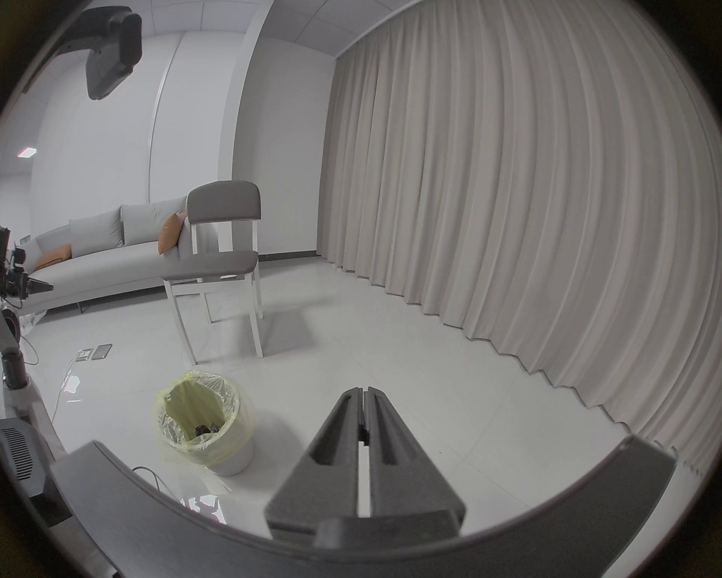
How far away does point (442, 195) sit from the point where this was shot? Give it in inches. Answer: 46.6in
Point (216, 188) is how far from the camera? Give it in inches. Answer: 30.3in
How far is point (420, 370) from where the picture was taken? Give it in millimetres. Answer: 863mm
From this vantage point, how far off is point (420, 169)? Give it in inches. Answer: 50.0in
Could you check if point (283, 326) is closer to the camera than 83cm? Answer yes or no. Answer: no
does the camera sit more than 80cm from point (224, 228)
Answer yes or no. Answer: yes
